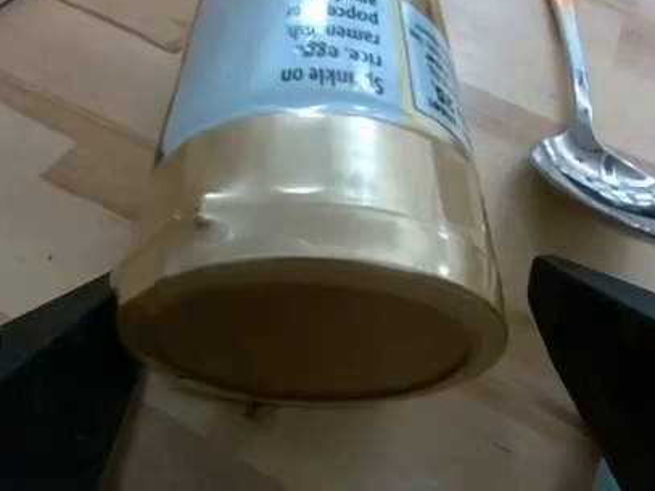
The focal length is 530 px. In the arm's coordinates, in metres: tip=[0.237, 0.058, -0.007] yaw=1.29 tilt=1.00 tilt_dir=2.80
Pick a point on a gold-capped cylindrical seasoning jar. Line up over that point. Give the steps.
Gold-capped cylindrical seasoning jar: at (317, 153)
Where the gripper would land: (356, 291)
Gap right in the image ≈ -0.013 m
Gap up in the image ≈ -0.001 m
Image right, in the arm's axes = (cos(yaw), sin(yaw)) = (cos(1.29), sin(1.29)) = (0.277, 0.961)
Image up, in the arm's axes = (-sin(yaw), cos(yaw)) = (-0.961, 0.277)
Move = gap right × image right + gap up × image up = -0.013 × (0.277, 0.961) + (-0.001) × (-0.961, 0.277) = (-0.003, -0.013) m
Goal = tip + move = (0.237, 0.058) + (-0.003, -0.013) = (0.234, 0.045) m
Distance to move = √((-0.003)² + (-0.013)²) = 0.013 m
Already lined up (within 0.02 m)? 0.013 < 0.02, so yes
